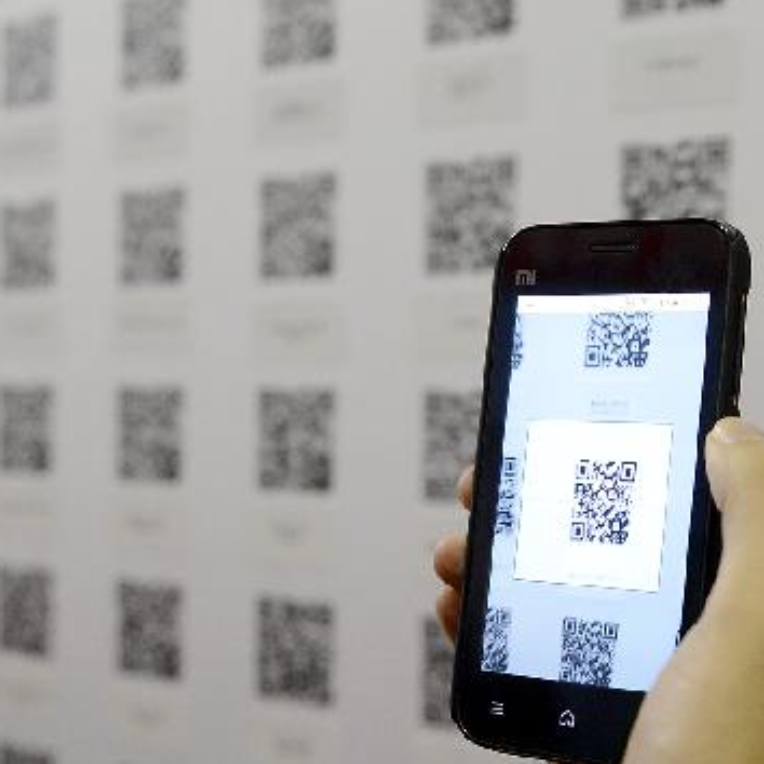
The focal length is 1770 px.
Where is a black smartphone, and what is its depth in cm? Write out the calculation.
Location: (592, 475)
Endpoints: (540, 756), (644, 221)
Span in pixels = √((644 − 540)² + (756 − 221)²) = 545 px
Real span ≈ 12.2 cm
Distance = focal length × real span ÷ span in pixels = 1770 × 12.2 ÷ 545 = 39.6 cm
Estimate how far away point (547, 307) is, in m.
0.417
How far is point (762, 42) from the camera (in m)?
0.565
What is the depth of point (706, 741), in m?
0.332
